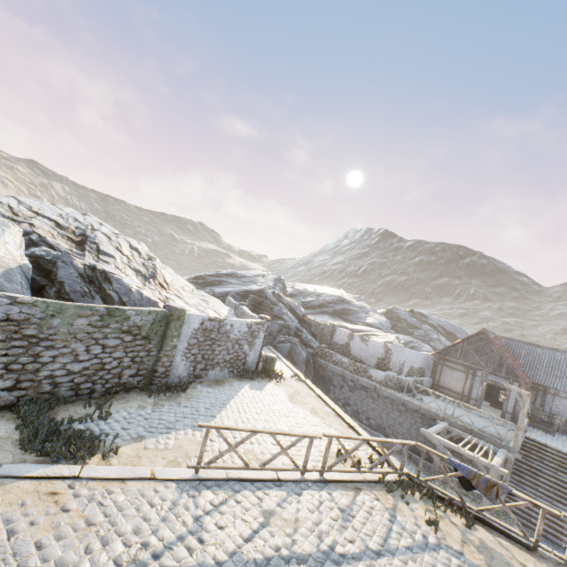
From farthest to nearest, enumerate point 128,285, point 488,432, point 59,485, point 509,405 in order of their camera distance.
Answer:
point 509,405 > point 488,432 > point 128,285 > point 59,485

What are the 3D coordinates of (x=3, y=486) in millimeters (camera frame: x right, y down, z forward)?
(-5212, 3779, 5270)

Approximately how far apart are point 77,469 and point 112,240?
15257 millimetres

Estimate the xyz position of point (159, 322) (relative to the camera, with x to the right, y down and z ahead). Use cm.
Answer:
(-456, 145, 1046)

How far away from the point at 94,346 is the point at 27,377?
5.47 feet

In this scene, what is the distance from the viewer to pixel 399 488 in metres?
8.53

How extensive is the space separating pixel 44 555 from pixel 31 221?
48.9 ft

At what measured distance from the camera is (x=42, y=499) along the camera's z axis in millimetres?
5230

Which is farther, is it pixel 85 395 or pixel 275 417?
pixel 275 417

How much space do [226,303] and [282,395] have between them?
14.6 m

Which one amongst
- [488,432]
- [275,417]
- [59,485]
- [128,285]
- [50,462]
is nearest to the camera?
[59,485]

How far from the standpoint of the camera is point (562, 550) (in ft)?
42.2

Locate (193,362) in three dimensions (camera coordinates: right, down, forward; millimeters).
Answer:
(-3841, 3387, 12109)

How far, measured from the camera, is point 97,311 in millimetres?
8695

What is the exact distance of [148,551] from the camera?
15.7ft

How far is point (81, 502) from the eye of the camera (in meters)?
5.37

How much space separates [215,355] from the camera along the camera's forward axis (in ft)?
42.9

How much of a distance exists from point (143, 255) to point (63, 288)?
31.7ft

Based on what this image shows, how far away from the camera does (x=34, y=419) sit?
7125 mm

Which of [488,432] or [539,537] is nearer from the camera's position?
[539,537]

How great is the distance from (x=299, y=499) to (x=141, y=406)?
225 inches

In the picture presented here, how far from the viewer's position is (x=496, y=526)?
7734mm

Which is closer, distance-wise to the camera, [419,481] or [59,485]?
[59,485]
